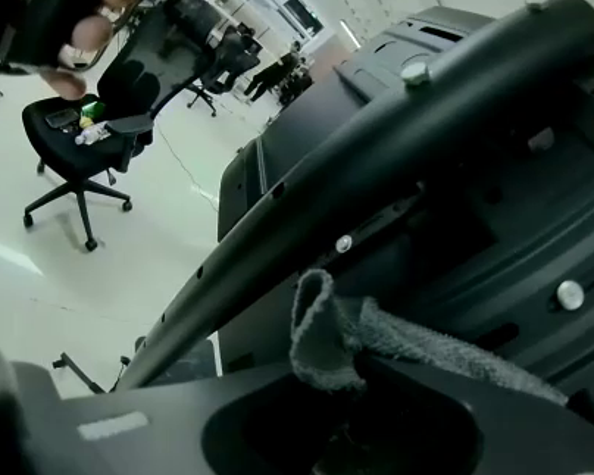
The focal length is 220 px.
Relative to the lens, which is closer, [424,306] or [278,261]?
[424,306]

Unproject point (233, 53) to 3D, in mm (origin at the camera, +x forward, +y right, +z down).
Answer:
(2285, -866, -2163)

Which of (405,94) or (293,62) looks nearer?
(405,94)

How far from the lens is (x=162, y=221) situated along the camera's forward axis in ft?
5.119

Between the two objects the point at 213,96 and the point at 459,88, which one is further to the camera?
the point at 213,96

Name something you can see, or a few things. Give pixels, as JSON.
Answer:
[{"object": "cloth", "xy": [321, 330]}]

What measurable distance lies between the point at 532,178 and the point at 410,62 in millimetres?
161

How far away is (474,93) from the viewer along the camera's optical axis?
67mm

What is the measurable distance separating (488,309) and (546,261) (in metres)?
0.033

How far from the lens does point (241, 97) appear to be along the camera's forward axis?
409.6cm

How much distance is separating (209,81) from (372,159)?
330.1 cm

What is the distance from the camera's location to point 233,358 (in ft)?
0.921

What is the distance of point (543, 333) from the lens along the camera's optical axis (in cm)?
4.9

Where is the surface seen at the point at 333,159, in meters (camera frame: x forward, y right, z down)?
(0.101, 0.016, -0.037)

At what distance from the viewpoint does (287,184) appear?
0.381 feet

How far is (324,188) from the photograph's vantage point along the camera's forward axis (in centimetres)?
10.3

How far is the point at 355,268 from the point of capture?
0.171 meters

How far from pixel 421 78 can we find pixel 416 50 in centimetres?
15.2
